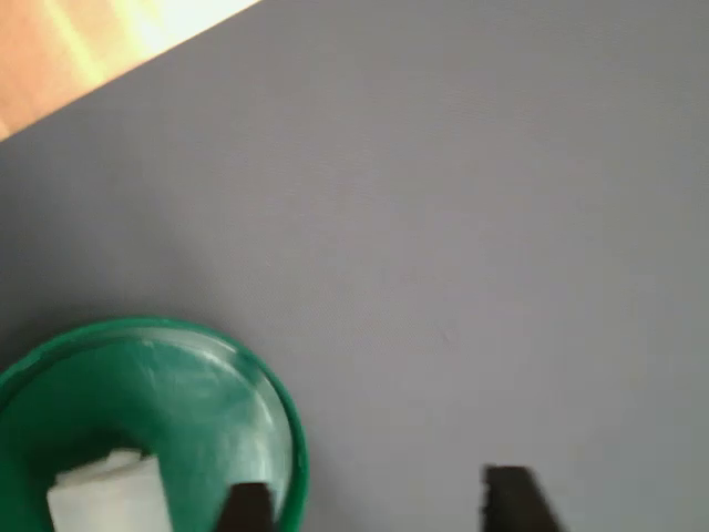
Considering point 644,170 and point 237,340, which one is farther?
point 644,170

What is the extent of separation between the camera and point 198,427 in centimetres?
18.3

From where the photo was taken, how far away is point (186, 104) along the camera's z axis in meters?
0.177

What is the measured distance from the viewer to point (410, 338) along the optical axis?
201 millimetres

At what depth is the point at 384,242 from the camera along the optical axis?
0.196 metres

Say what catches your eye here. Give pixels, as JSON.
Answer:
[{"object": "tiny white blocky terminal", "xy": [106, 492]}]

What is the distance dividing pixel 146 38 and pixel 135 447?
4.19 inches

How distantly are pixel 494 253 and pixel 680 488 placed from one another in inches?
4.30

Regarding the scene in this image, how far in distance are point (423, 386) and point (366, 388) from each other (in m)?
0.018

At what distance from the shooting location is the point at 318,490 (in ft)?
0.642

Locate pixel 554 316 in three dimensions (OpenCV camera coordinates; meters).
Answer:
(0.063, 0.016, 0.215)

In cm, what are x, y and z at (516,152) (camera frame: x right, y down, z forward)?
(4.9, -3.5, 20.6)

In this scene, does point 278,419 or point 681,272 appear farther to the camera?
point 681,272

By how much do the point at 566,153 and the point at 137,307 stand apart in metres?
0.135

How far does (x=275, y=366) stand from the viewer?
0.190 meters

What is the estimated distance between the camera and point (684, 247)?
0.744 ft

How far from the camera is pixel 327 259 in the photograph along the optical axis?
0.628ft
